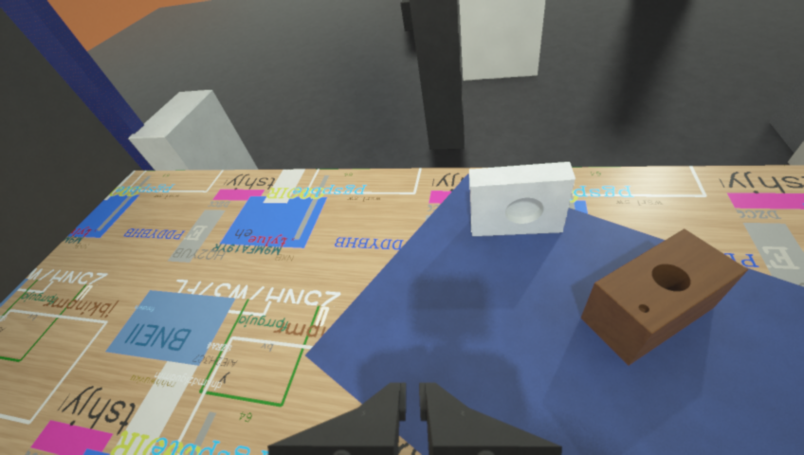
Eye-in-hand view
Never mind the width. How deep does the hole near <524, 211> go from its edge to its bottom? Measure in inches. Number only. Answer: 0.3
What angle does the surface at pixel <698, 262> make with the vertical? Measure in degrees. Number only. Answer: 90
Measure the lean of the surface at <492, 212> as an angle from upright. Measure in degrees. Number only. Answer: 0
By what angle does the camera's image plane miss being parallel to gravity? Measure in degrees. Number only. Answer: 47
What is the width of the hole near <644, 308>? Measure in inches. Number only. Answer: 0.2
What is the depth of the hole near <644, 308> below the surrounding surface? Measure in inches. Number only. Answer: 0.2
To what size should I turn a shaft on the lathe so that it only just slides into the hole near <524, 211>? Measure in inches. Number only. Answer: 1.3
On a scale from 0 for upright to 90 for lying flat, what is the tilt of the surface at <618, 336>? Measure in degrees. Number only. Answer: 0
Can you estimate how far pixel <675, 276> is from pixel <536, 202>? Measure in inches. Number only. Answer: 4.5
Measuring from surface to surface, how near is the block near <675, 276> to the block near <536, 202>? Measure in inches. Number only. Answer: 2.8
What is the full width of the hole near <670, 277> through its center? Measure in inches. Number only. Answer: 0.8
